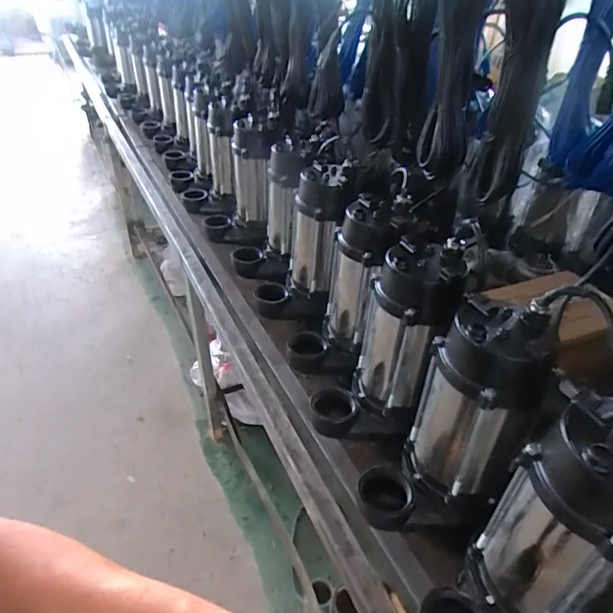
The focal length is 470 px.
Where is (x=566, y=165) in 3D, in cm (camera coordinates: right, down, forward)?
(55.7, -30.2, 101.4)

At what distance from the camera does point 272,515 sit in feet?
4.96

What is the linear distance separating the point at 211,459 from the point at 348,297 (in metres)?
1.17

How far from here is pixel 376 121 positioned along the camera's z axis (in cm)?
106.6

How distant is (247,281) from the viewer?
1172 millimetres

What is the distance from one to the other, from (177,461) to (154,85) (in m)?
1.65

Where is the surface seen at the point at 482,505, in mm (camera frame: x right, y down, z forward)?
(221, 250, 594)

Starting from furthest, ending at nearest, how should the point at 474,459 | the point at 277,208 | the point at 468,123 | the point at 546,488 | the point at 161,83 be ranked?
the point at 161,83
the point at 277,208
the point at 468,123
the point at 474,459
the point at 546,488

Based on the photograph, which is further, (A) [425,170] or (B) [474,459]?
(A) [425,170]

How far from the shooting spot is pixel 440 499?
24.61 inches

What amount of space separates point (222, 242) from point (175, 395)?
3.240ft

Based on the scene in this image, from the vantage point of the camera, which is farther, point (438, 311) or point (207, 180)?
point (207, 180)

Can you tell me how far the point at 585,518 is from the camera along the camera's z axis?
407 millimetres

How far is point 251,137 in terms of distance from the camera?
1144 mm

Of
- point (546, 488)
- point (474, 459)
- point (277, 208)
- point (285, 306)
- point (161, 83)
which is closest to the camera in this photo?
point (546, 488)

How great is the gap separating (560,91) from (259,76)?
2.931 feet

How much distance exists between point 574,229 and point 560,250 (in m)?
0.07

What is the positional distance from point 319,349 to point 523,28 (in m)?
0.58

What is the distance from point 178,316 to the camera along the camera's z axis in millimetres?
2356

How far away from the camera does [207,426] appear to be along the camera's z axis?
1.92 meters

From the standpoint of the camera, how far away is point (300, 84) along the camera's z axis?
51.58 inches

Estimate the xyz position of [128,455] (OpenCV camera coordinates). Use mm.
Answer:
(-761, 635, 2009)

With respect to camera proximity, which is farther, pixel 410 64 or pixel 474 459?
pixel 410 64
